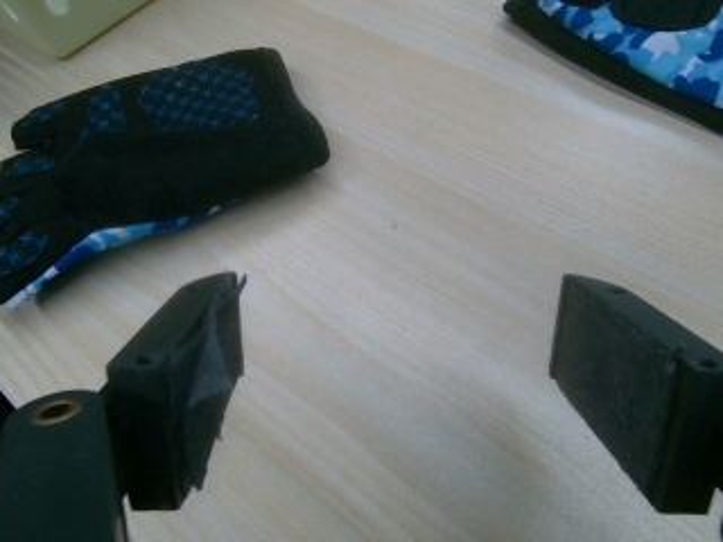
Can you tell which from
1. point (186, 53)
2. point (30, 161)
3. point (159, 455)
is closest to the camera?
point (159, 455)

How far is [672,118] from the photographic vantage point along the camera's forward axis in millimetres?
174

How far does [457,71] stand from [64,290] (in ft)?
0.536

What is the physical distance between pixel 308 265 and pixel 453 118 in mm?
79

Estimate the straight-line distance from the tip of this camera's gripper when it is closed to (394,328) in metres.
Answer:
0.031

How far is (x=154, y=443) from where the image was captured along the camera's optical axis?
65mm

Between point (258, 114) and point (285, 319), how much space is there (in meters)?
0.073

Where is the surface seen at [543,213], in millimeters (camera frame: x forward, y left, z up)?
(158, -58, 18)

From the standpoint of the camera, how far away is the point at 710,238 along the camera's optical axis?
0.488 ft

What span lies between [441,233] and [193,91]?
0.101 m

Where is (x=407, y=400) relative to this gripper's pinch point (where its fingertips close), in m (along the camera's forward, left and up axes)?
(0.018, -0.006, -0.028)

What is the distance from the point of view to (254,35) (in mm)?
216

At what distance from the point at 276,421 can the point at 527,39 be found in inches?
6.97

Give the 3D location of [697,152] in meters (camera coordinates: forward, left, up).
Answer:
(0.165, -0.112, 0.040)

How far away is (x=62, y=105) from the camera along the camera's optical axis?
182 mm

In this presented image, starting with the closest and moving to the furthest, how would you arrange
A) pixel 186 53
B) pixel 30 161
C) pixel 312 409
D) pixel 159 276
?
pixel 312 409
pixel 159 276
pixel 30 161
pixel 186 53

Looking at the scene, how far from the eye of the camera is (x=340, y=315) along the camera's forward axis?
0.145m

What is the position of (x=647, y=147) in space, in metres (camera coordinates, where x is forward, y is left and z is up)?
(0.168, -0.097, 0.042)

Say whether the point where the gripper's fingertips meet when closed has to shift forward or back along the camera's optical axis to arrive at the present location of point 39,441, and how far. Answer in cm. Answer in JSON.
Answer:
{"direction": "back", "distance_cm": 5.5}

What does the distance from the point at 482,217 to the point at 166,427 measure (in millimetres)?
120

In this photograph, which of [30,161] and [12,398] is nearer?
[12,398]

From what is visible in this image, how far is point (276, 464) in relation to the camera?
125mm

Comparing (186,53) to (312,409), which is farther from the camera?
(186,53)

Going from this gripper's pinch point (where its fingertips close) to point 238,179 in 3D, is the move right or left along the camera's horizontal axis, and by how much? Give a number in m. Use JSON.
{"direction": "left", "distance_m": 0.046}

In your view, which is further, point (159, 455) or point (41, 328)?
point (41, 328)

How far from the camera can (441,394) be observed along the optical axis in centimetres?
13.1

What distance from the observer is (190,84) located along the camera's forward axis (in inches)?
6.88
